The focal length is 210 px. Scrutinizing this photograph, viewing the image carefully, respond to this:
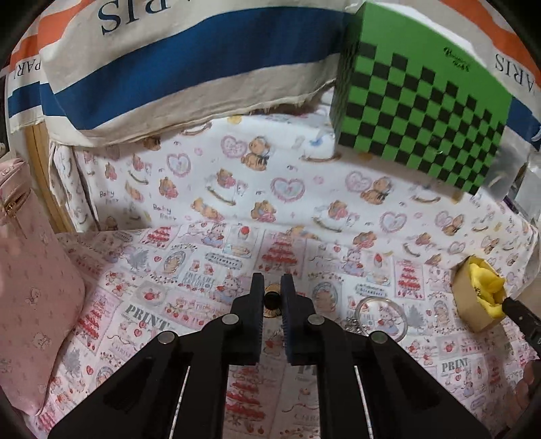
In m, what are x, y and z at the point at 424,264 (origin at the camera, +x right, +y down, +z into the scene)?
(0.223, 0.057, 0.233)

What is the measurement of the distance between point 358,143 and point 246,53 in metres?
0.126

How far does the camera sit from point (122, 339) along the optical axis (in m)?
0.138

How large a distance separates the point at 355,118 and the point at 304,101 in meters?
0.088

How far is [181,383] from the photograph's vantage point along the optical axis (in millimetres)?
52

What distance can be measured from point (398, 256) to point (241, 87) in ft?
0.925

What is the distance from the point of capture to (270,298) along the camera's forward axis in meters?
0.120

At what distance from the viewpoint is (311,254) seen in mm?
240

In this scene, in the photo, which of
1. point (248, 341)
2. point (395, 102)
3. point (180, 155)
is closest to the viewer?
point (248, 341)

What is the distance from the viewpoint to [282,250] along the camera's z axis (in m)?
0.243

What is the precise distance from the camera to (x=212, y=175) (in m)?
0.228

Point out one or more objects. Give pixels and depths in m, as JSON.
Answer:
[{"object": "bench", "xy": [210, 270], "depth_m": 0.217}]

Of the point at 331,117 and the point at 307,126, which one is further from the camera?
the point at 331,117

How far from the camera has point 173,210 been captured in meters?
0.275

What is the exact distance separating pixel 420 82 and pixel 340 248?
0.671 feet

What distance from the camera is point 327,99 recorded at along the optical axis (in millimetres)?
239

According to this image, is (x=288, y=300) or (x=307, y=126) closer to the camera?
(x=288, y=300)

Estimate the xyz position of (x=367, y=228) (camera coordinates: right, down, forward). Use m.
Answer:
(0.118, 0.004, 0.231)
